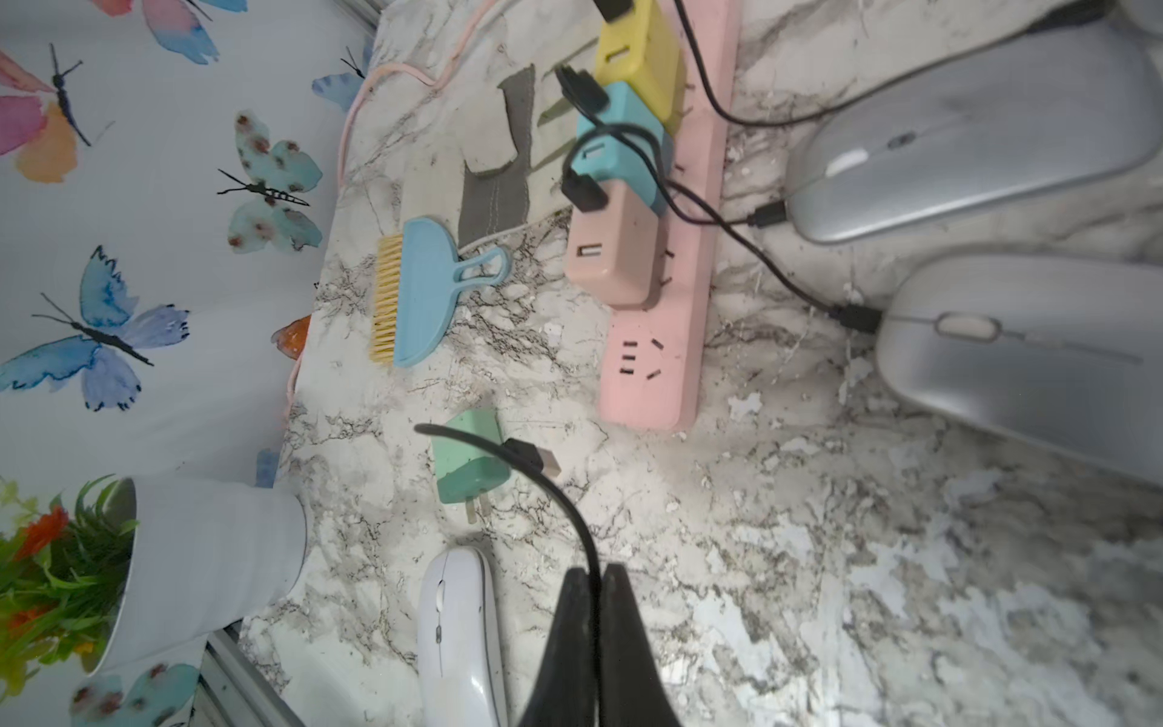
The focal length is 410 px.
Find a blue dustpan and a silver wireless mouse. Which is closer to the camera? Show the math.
Blue dustpan: pixel (434, 268), depth ≈ 33.2 cm
Silver wireless mouse: pixel (1019, 344), depth ≈ 14.6 cm
Comparison: 14.6 < 33.2
Closer: silver wireless mouse
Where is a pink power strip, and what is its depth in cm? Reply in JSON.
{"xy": [652, 361], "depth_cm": 19.2}
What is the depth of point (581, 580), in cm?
8.8
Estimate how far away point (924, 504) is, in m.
0.152
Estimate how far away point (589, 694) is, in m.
0.064
